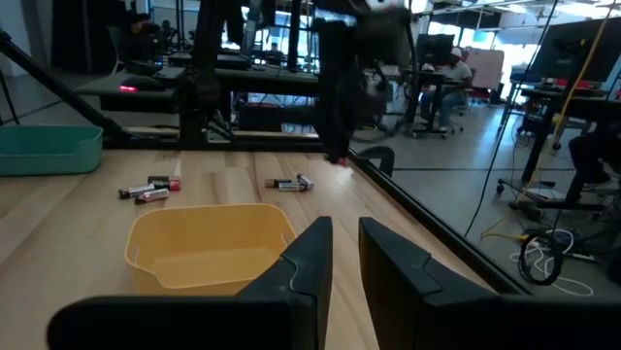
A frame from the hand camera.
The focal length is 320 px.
**How much distance separates the camera from the spot at (x=445, y=81)?
A) 14.7ft
B) 6.7ft**
A)

**If I'm looking through this camera, how far away is the spot at (x=315, y=139)?
A) 2.8ft
B) 1.7ft
C) 4.5ft**
A)

**What distance separates the spot at (x=334, y=196) from the camera?
A) 2.7ft
B) 1.8ft**
B)

